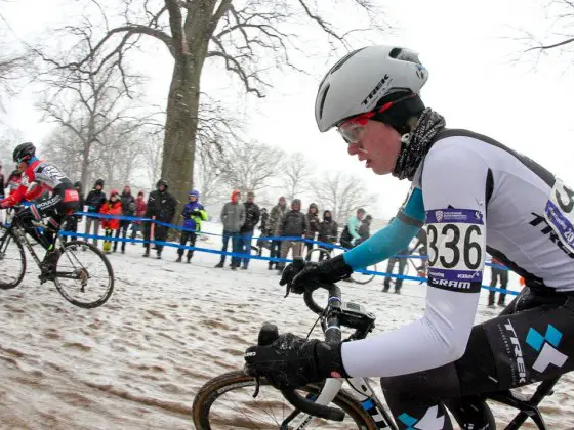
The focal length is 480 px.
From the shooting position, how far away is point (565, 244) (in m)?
1.72

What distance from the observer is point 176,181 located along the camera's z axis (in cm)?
1638

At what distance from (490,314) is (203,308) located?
220 inches

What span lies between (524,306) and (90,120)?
32.9 meters

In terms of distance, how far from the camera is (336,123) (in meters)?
1.90

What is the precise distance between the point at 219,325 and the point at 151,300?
1.45 meters

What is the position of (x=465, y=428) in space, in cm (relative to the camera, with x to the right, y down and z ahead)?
(77, 92, 203)

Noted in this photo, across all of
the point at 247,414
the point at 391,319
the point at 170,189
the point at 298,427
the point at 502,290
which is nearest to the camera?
the point at 298,427

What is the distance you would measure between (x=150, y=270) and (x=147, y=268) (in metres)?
0.24

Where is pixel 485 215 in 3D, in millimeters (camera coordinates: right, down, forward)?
(681, 2, 1619)

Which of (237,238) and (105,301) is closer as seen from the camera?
(105,301)

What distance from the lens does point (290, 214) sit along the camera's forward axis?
1174 cm

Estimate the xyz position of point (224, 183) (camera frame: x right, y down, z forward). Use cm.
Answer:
(-230, -117, 1822)

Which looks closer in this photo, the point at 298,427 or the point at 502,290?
the point at 298,427

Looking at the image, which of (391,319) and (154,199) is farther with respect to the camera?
(154,199)

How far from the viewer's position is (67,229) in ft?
41.4

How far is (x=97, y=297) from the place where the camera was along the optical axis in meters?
6.36

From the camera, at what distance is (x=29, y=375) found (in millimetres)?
3771

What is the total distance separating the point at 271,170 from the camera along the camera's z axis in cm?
5774

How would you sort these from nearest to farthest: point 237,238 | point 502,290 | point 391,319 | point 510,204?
point 510,204 < point 391,319 < point 502,290 < point 237,238

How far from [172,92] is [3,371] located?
562 inches

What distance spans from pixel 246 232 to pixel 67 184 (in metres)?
5.85

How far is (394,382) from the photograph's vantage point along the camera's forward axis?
1.86 meters
